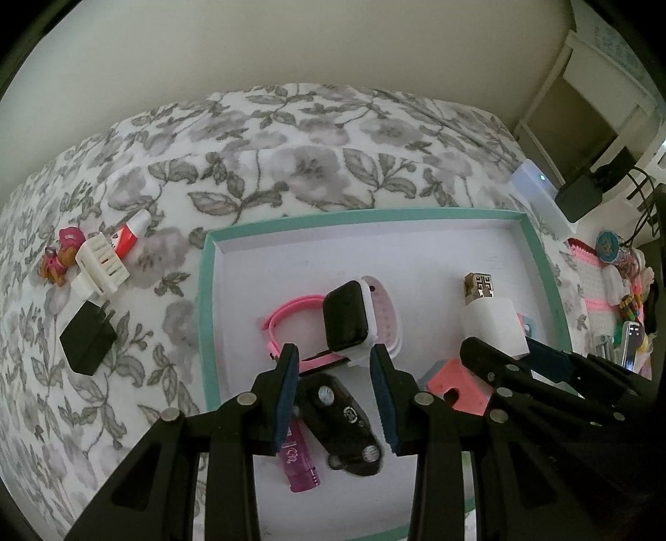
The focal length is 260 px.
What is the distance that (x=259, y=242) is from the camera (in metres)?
0.185

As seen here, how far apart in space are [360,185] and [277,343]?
0.519 ft

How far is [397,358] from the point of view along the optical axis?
0.560 ft

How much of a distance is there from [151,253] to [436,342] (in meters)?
0.248

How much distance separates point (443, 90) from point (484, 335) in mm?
440

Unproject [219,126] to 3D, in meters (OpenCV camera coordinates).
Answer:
(-0.137, -0.195, 0.246)

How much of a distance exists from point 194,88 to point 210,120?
130 millimetres

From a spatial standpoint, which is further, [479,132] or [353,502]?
[479,132]

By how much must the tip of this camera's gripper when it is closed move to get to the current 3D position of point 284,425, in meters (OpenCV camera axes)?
(-0.016, 0.014, -0.052)

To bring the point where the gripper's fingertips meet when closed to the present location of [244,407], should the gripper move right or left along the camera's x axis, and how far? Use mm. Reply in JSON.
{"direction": "left", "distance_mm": 28}

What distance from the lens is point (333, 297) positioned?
0.486ft

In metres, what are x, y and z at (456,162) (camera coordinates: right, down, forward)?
(0.146, -0.145, 0.249)

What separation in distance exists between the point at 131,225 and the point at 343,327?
0.683ft

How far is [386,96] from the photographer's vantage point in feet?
0.953

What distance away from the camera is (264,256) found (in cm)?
18.8

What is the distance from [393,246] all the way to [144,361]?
22.1 centimetres

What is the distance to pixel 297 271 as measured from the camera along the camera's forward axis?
0.187 meters

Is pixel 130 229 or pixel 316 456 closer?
pixel 316 456

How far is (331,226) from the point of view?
186mm

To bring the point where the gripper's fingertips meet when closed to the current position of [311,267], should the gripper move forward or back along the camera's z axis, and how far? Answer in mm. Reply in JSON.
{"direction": "forward", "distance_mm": 58}

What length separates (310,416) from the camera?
125 millimetres

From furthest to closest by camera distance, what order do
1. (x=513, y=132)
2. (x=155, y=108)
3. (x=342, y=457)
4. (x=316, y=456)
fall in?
(x=513, y=132)
(x=155, y=108)
(x=316, y=456)
(x=342, y=457)

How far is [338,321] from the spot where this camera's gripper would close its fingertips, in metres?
0.019

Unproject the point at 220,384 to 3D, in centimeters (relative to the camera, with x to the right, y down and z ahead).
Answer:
(-7.2, 6.4, 14.6)

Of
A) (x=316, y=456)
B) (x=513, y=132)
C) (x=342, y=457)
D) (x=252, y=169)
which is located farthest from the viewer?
(x=513, y=132)

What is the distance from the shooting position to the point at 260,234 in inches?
7.04

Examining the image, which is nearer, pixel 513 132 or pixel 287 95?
pixel 287 95
